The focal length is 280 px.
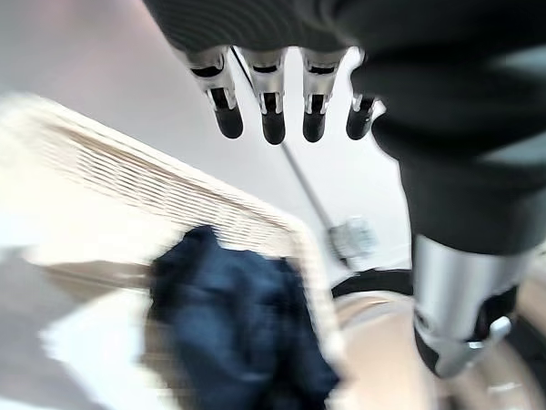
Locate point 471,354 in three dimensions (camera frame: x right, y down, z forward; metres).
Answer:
(0.084, 0.063, 0.116)

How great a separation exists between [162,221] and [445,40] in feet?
1.009

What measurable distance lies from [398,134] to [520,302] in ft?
1.272

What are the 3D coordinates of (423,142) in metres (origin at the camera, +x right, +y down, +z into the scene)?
(0.036, -0.015, 0.067)

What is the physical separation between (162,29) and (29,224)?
24.5 cm

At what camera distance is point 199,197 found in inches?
12.83

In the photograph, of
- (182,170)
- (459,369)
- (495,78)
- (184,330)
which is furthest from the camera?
(182,170)

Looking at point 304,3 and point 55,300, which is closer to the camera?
point 304,3

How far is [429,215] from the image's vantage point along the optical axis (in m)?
0.084

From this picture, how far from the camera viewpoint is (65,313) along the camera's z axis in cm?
23.6

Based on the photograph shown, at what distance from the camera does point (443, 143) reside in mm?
64

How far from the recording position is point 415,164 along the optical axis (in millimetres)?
72

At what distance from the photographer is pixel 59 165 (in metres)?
0.262

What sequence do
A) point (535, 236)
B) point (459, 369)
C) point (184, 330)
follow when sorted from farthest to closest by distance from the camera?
point (184, 330)
point (459, 369)
point (535, 236)

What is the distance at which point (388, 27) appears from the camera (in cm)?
5.2

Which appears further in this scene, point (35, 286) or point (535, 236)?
point (35, 286)

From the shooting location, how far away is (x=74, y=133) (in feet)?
0.835

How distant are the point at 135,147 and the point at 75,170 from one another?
0.058 metres

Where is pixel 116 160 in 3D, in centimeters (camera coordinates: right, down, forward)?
(-14.7, -4.1, 27.3)

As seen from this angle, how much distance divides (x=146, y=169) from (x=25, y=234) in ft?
0.362

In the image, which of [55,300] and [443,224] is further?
[55,300]

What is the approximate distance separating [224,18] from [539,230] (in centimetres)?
9.8

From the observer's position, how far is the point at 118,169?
0.278 meters
